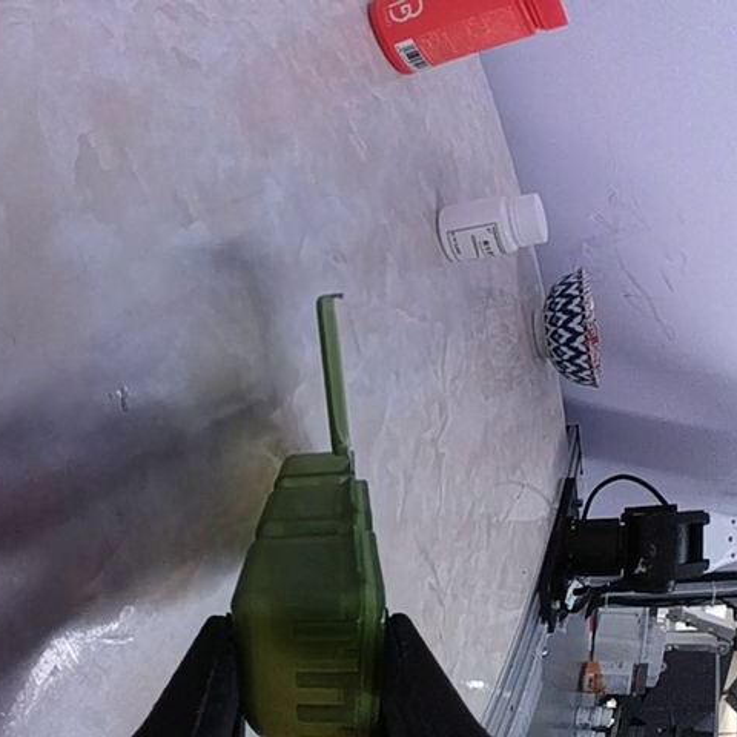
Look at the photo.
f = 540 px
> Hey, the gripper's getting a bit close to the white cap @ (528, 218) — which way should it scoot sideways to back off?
left
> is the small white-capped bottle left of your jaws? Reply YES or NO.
NO
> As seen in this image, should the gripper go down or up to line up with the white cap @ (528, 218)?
up
